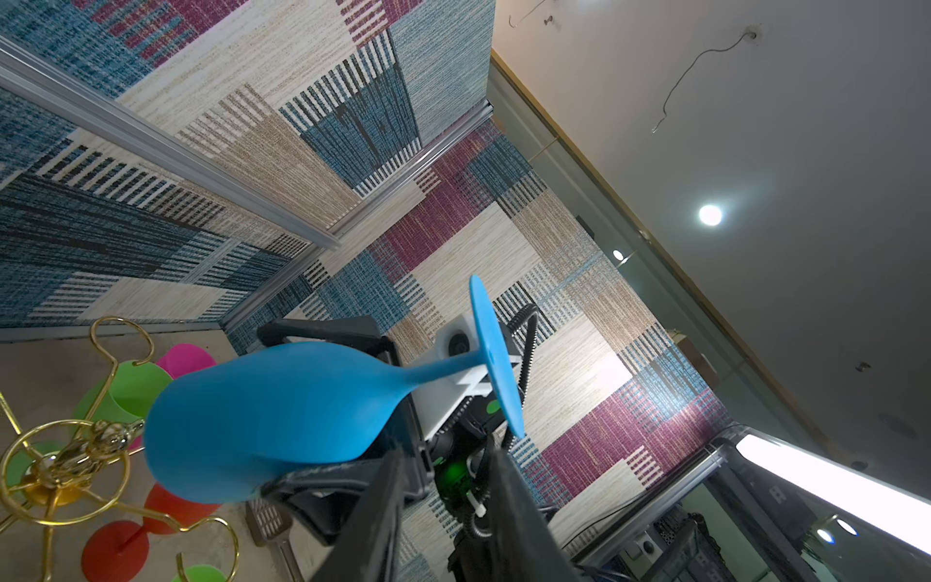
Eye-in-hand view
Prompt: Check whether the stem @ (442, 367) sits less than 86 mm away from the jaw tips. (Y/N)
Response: Y

